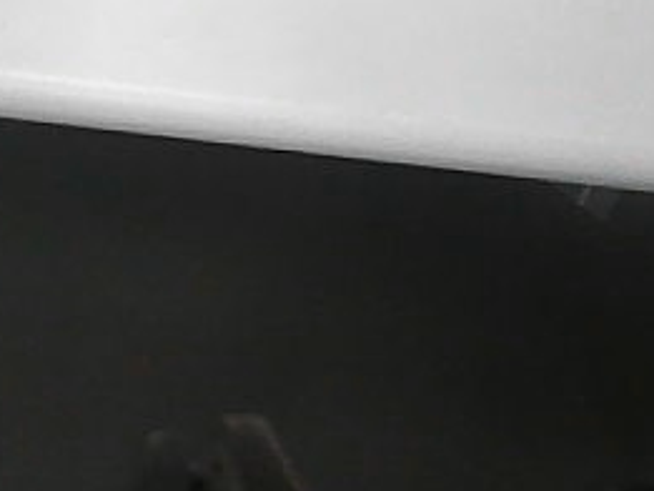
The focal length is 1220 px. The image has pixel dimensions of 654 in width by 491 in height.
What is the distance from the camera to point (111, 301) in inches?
42.22

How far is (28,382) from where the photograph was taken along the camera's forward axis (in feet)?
3.427

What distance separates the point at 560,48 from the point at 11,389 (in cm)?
73.7

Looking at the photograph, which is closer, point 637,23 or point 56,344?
point 637,23

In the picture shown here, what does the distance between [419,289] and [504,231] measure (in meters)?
0.095

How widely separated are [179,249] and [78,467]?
0.209 meters

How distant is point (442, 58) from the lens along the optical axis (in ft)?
1.368

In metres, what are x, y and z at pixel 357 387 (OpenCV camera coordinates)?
(0.025, 0.121, 1.061)

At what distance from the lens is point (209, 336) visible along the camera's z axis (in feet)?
3.504

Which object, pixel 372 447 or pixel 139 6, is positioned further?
pixel 372 447

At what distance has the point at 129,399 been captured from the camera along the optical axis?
104.6 cm

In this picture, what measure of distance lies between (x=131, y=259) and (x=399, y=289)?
23.9 centimetres

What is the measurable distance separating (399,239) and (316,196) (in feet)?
0.273

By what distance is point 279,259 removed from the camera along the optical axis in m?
1.095

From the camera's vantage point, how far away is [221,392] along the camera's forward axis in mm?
1053

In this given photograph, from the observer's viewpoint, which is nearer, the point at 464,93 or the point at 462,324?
the point at 464,93

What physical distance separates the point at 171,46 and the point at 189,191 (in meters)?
0.702

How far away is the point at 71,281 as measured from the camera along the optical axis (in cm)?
107.6

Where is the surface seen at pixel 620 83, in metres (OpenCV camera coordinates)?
(0.097, -0.054, 0.419)

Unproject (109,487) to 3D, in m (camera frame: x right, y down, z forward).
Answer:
(-0.182, 0.201, 1.020)

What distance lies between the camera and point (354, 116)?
1.339ft
